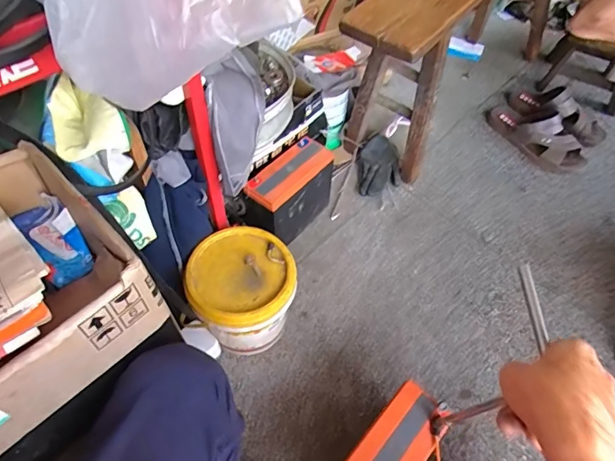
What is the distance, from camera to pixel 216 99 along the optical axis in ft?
2.078

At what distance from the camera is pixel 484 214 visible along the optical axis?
1030 millimetres

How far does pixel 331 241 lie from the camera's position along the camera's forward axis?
96.1cm

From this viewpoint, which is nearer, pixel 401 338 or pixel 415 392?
pixel 415 392

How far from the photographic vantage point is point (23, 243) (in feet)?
1.339

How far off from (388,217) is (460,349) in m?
0.318

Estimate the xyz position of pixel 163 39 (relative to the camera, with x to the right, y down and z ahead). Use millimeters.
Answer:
(-96, -127, 302)

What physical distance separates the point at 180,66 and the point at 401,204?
787mm

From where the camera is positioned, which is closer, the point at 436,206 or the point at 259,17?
the point at 259,17

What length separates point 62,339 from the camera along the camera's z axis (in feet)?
1.098

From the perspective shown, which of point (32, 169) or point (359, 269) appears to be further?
point (359, 269)

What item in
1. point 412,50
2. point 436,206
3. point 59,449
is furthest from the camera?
point 436,206

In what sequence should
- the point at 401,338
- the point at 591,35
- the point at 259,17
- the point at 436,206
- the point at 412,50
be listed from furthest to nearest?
the point at 591,35, the point at 436,206, the point at 401,338, the point at 412,50, the point at 259,17

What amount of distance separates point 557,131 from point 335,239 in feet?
2.147

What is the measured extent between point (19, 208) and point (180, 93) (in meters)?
0.235

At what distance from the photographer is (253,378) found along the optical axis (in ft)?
2.572

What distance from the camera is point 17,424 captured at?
355 millimetres

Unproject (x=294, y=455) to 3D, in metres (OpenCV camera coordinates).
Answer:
(-0.020, 0.355, 0.713)

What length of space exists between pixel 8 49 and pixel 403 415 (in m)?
0.591

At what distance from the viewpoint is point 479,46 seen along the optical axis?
1508mm

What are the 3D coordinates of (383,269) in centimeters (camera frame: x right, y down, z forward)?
(15.5, 8.0, 92.4)

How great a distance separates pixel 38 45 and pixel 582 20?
4.172 feet

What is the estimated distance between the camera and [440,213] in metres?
1.032
